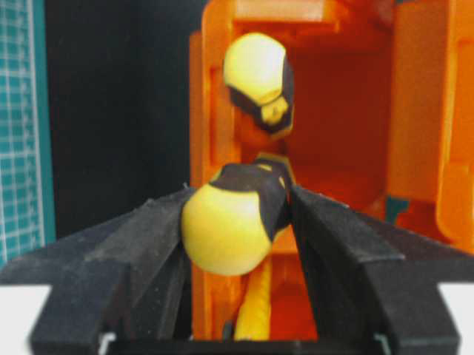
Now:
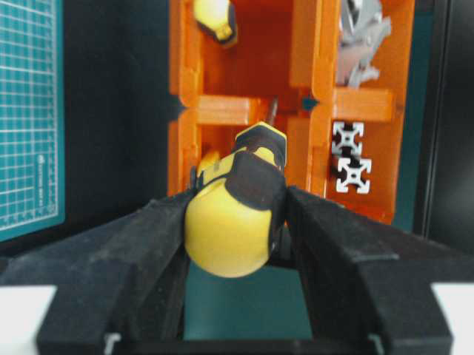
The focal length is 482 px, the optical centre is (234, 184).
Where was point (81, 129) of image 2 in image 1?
[83, 215]
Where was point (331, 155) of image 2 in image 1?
hidden
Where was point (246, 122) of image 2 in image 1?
hidden
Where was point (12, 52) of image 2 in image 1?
out of view
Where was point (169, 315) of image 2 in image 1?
on the gripper
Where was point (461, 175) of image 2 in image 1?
out of view
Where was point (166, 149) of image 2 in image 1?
hidden
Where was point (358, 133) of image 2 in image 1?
out of view
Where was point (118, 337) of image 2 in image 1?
on the gripper
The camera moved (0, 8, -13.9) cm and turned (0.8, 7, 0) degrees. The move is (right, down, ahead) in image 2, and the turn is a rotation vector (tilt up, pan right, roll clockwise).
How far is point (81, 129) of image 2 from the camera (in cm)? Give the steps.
Same point in image 1: (83, 215)
Lens distortion: small
With the camera's turn undone = (83, 215) rotated by (-0.8, -7, 0) degrees = (15, 223)
Disparity in y = 223 − 129 = 94 px
Pixels from centre = 223 − 184 = 39 px
Depth = (focal length × move down − pixels from centre × move ahead) / disparity = (482 × 8 − 39 × (-13.9)) / 94 = (3856 − (-542.1)) / 94 = 4398.1 / 94 = 46.8 cm
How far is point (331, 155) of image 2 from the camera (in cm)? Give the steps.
Same point in image 1: hidden, so can't triangulate
Estimated depth ≈ 33.0 cm
